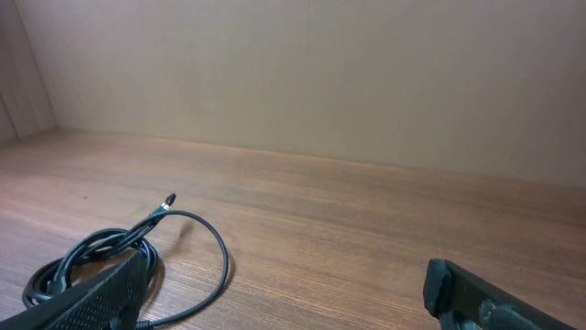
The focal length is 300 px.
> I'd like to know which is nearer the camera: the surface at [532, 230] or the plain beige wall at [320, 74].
surface at [532, 230]
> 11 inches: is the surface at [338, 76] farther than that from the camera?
Yep
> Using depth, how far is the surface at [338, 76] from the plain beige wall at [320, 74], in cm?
3.7
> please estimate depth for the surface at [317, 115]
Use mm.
626
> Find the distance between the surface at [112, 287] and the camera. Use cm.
7.6
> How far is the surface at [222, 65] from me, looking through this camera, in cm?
65.4
